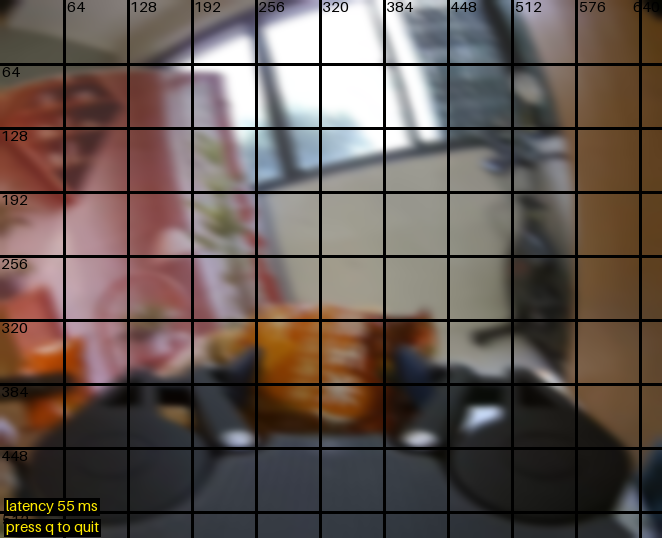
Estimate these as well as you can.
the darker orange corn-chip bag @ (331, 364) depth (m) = 0.11
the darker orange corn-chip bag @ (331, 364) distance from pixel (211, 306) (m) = 1.28
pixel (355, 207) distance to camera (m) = 1.60
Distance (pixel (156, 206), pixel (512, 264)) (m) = 1.64
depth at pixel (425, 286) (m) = 1.64
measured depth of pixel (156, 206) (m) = 1.08
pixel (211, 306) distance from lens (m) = 1.28
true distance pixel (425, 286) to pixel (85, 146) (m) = 1.75
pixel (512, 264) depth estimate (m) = 1.35
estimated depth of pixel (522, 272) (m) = 1.22
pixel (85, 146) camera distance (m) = 0.82
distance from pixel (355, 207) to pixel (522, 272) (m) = 0.91
